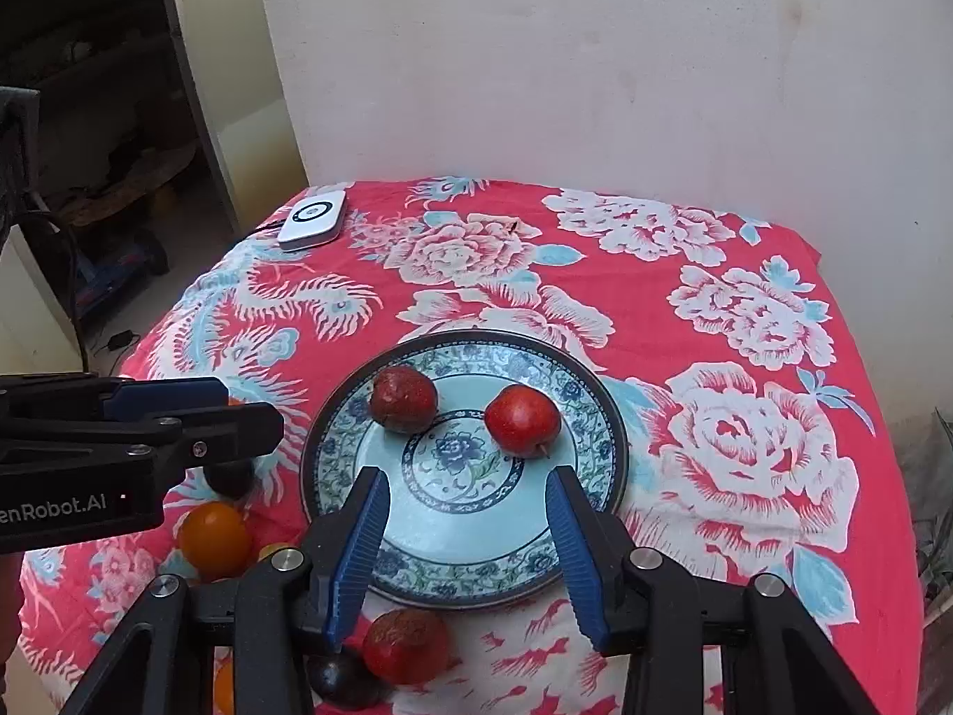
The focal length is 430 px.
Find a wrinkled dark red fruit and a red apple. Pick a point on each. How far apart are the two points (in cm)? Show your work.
Wrinkled dark red fruit: at (404, 397), depth ≈ 19.2 cm
Red apple: at (521, 419), depth ≈ 17.7 cm
Difference in the image plane ≈ 5.1 cm
Depth difference = 19.2 - 17.7 = 1.5 cm
Distance = √(difference in the image plane² + depth difference²) = √(5.1² + 1.5²) = 5.3 cm
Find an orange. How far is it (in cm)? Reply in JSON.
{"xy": [214, 539], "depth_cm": 15.3}
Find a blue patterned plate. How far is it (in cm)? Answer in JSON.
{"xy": [467, 539], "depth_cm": 16.9}
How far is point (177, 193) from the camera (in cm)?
214.8
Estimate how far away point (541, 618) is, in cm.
14.4
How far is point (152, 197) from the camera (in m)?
1.98
